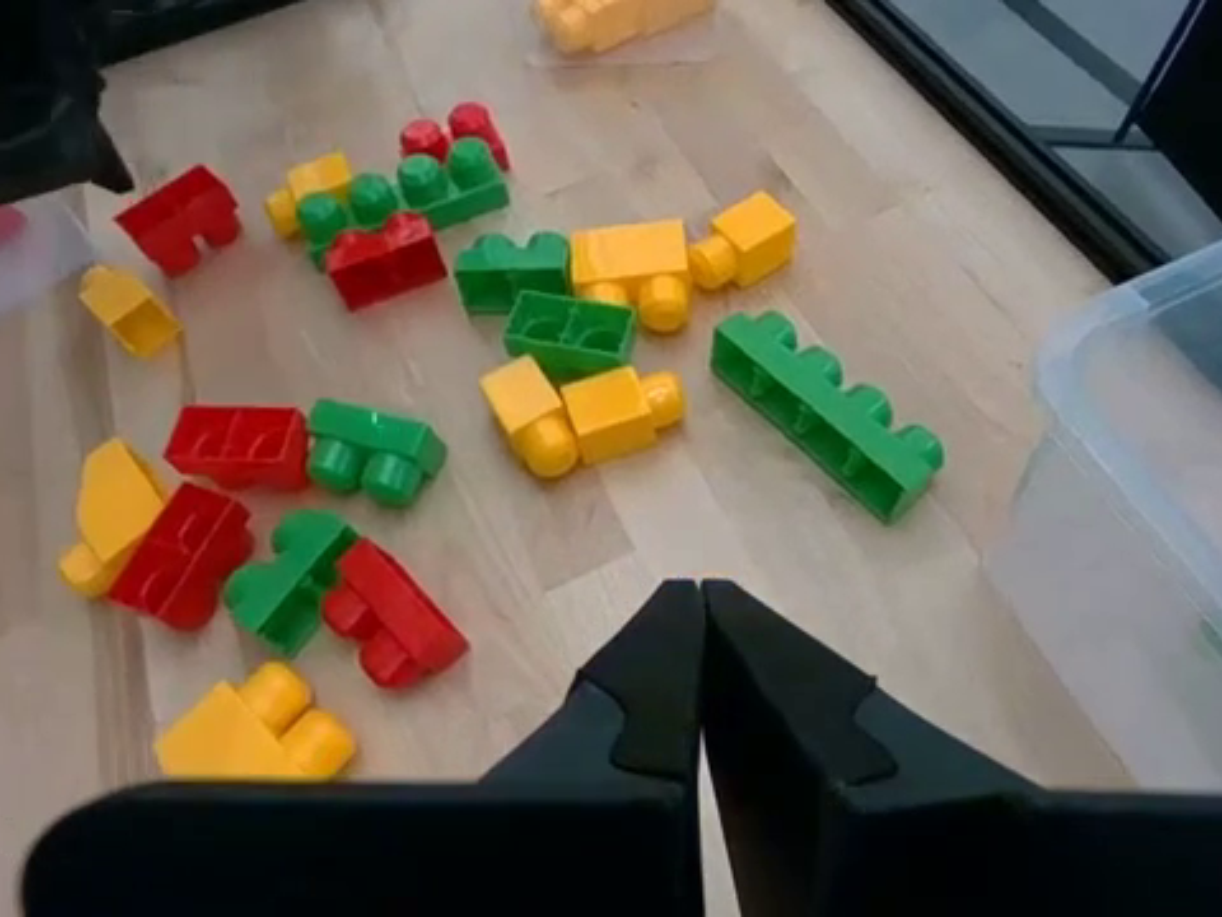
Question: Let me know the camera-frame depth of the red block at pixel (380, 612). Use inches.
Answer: Approx. 14.1 inches

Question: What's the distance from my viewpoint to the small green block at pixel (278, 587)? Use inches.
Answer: Approx. 14.4 inches

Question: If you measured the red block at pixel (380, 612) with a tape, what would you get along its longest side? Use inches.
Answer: Approx. 2.6 inches

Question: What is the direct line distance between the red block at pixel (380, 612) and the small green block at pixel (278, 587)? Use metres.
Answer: Approx. 0.050 metres

